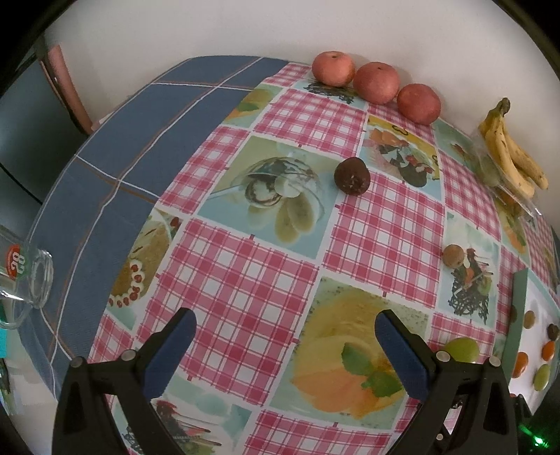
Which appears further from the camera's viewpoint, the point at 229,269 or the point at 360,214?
the point at 360,214

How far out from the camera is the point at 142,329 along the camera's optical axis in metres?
0.145

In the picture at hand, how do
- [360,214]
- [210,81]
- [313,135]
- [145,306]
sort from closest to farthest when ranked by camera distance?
1. [145,306]
2. [360,214]
3. [313,135]
4. [210,81]

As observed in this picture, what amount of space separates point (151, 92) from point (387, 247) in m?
0.473

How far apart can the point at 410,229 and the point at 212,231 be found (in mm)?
189

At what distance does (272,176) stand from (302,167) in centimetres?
3.2

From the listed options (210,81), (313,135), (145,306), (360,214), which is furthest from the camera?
(210,81)

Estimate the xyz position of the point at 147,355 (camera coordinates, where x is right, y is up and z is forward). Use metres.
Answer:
(-0.051, -0.041, 0.061)

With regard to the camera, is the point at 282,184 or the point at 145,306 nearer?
the point at 145,306

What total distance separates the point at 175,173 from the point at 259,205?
10.5cm

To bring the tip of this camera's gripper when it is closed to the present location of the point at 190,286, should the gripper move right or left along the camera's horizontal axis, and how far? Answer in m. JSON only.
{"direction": "left", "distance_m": 0.076}

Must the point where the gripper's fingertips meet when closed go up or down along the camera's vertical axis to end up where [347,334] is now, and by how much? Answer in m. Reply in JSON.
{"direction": "down", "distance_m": 0.034}

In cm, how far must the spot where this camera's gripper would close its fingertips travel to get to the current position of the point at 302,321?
3.7

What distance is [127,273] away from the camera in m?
0.161

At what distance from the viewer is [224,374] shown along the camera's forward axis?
0.452ft

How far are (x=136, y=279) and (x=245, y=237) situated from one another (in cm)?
10.9

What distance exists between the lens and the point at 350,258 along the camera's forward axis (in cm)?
17.5

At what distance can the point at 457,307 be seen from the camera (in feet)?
0.527

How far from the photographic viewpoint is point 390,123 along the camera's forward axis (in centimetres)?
24.8

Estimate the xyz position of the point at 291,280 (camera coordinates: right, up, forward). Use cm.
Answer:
(0.6, -2.7, 16.7)

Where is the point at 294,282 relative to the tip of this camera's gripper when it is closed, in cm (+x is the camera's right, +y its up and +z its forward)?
(0.9, 0.7, 3.6)

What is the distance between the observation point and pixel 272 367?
0.467 feet

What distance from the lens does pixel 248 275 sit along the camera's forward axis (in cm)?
16.7

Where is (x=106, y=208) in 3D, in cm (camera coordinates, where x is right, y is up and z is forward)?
(-20.4, 4.4, 18.4)

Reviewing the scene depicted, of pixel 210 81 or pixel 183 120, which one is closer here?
pixel 183 120

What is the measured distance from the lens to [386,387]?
0.136 m

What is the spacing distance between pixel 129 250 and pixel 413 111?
417 millimetres
